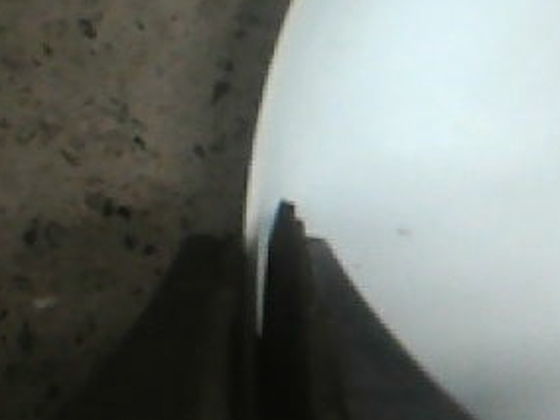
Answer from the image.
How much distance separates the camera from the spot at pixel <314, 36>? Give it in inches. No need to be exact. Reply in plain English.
The spot at pixel <314, 36> is at a depth of 6 inches.

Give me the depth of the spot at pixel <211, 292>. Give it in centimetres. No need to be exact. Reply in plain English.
From where the picture was taken, the spot at pixel <211, 292> is about 11 centimetres away.

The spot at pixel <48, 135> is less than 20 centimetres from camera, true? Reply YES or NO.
YES.

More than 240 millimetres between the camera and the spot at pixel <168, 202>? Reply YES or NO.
NO.

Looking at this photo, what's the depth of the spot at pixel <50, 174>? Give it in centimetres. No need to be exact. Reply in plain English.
The spot at pixel <50, 174> appears at a camera distance of 13 centimetres.

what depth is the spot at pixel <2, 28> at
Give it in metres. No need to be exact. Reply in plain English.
From the viewpoint of this photo, the spot at pixel <2, 28> is 0.13 metres away.

